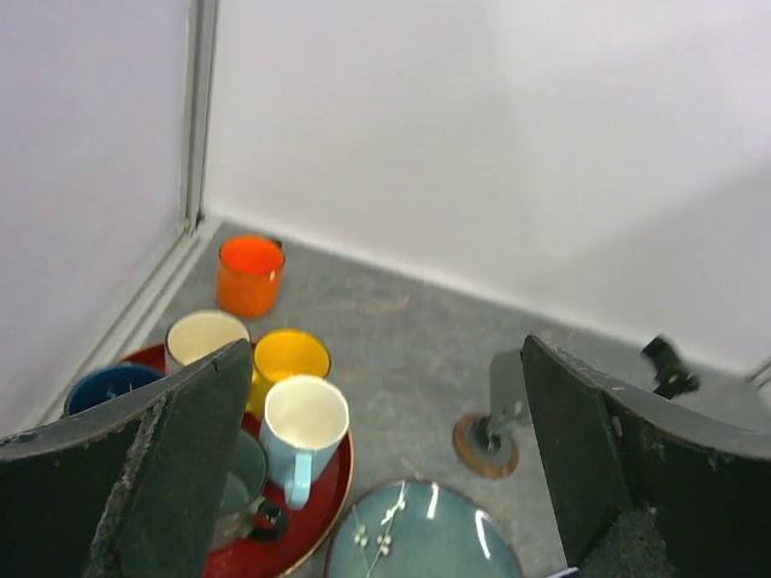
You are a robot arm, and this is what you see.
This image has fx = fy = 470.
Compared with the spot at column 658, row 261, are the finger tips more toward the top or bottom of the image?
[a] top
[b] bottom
[b]

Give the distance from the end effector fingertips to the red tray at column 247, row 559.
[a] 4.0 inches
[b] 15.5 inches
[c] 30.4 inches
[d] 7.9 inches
[b]

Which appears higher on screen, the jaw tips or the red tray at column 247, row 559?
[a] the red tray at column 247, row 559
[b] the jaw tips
[b]

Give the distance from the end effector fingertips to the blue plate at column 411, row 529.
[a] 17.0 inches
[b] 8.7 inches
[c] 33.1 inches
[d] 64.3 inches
[a]

